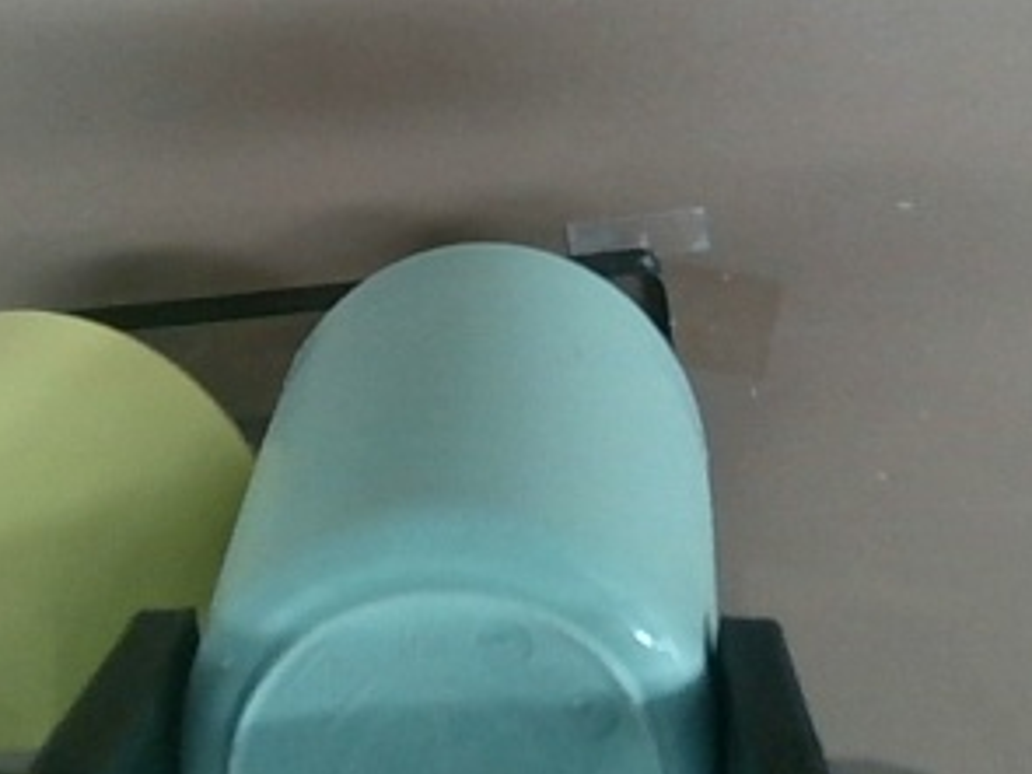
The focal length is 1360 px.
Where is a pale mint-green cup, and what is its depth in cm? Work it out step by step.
Pixel: (474, 607)
Opposite edges: (204, 624), (715, 636)
Span in pixels = sqrt((715 - 204)^2 + (636 - 624)^2) = 511 px
Actual span: about 5.4 cm
Distance from the camera = focal length * actual span / span in pixels = 1360 * 5.4 / 511 = 14.4 cm
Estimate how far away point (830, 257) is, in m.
0.296
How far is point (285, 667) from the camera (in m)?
0.136
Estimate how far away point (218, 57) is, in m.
0.284
